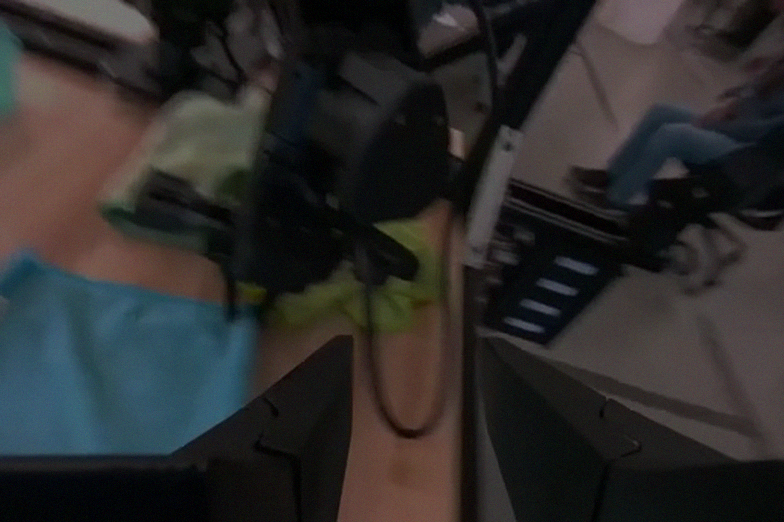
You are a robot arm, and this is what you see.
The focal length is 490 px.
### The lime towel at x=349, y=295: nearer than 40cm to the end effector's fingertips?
yes

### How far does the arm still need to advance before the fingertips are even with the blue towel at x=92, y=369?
about 18.9cm

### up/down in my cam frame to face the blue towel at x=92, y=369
down

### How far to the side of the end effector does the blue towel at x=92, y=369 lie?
left: 20.5cm

